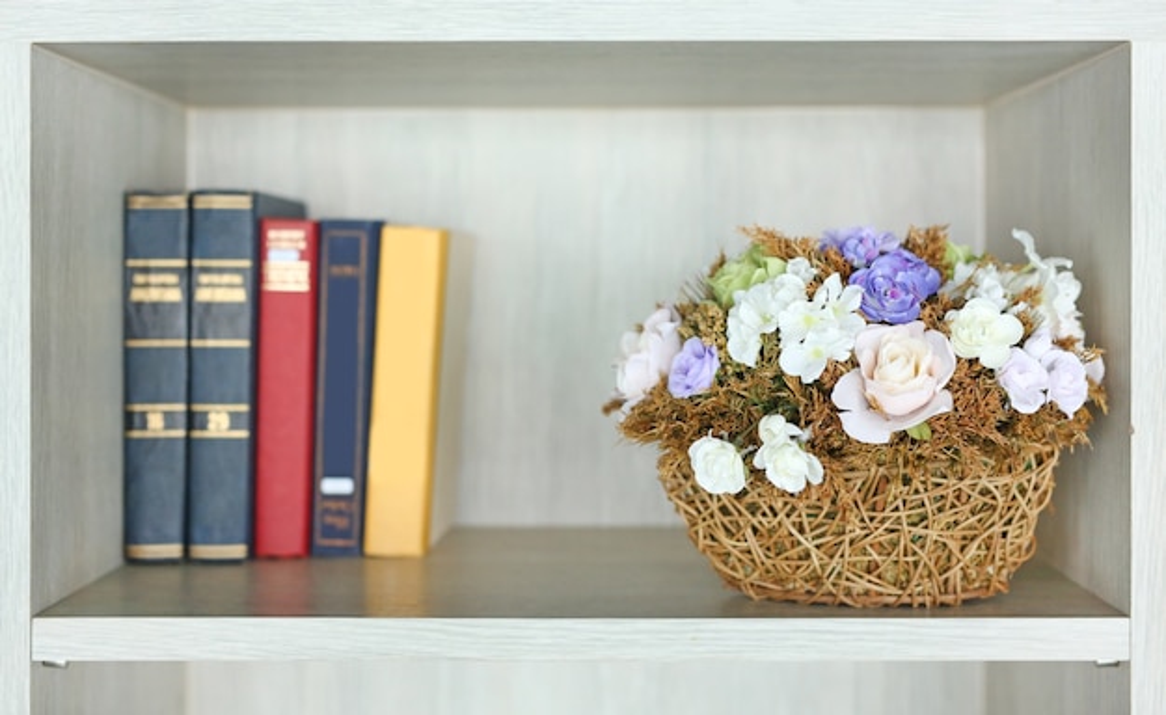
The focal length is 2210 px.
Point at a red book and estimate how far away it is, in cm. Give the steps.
Location: (285, 386)
Opposite edges: (282, 553), (285, 218)
Size in the image = sqrt((285 - 282)**2 + (553 - 218)**2) = 335 px
True size ~ 22.8 cm
Depth = focal length * true size / size in the image = 2210 * 22.8 / 335 = 150.4 cm
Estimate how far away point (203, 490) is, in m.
1.495
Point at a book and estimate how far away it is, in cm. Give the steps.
Location: (157, 371)
Opposite edges: (153, 557), (157, 192)
Size in the image = sqrt((157 - 153)**2 + (557 - 192)**2) = 365 px
True size ~ 24.5 cm
Depth = focal length * true size / size in the image = 2210 * 24.5 / 365 = 148.3 cm
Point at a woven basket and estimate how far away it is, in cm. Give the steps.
Location: (872, 527)
Opposite edges: (690, 535), (1036, 520)
Size in the image = sqrt((1036 - 690)**2 + (535 - 520)**2) = 346 px
True size ~ 21.0 cm
Depth = focal length * true size / size in the image = 2210 * 21.0 / 346 = 134.1 cm
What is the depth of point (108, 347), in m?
1.458
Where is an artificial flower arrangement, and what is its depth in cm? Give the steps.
Location: (863, 414)
Opposite edges: (621, 429), (1101, 395)
Size in the image = sqrt((1101 - 621)**2 + (429 - 395)**2) = 481 px
True size ~ 28.8 cm
Depth = focal length * true size / size in the image = 2210 * 28.8 / 481 = 132.3 cm
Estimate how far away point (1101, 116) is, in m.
1.365
